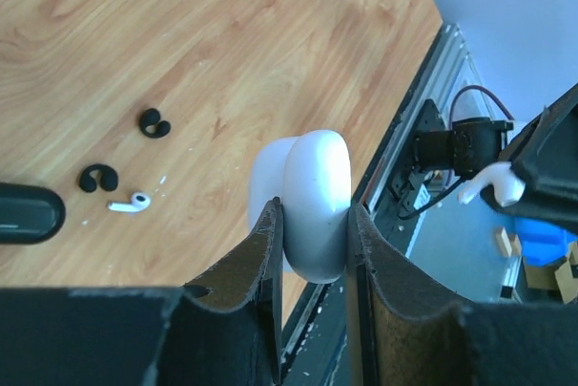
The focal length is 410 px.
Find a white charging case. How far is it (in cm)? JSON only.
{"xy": [316, 188], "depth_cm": 13.1}
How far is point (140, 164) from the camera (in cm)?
34.5
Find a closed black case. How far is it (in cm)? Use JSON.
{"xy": [1, 212], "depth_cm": 25.5}
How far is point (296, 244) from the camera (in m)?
0.134
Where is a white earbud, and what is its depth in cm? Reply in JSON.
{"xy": [508, 185], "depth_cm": 17.7}
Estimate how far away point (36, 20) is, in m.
0.294
